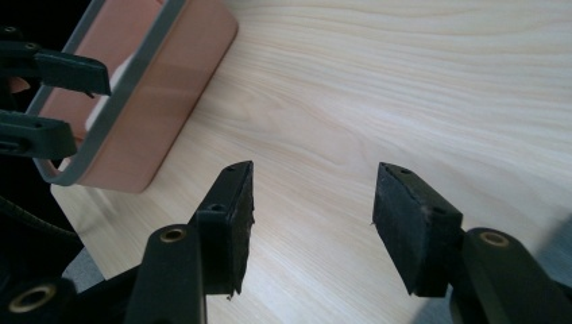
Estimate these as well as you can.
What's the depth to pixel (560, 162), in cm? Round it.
Somewhere near 16 centimetres.

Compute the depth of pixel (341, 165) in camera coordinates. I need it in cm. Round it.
I'd estimate 23 centimetres.

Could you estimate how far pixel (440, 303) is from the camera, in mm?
168 millimetres or so.

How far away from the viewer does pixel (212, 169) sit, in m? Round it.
The depth is 0.30 metres.

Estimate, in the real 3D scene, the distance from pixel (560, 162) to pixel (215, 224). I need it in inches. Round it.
Around 8 inches.

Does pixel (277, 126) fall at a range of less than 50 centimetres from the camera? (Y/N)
Y

